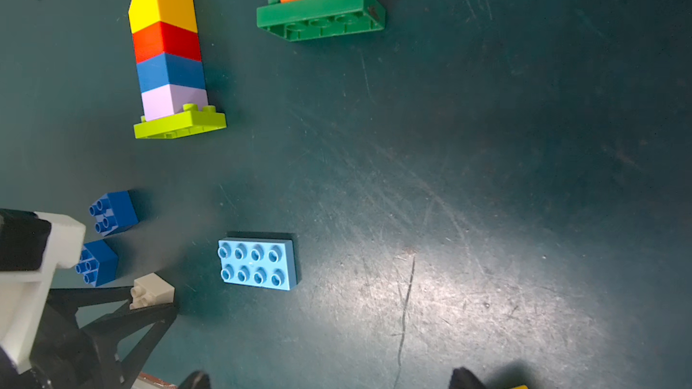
How wide is the light-blue brick from the gripper's point of view? (in inches)
Answer:
It's about 1.3 in across.
What's the depth to the light-blue brick? (in inches)
Answer:
9.3 in, roughly.
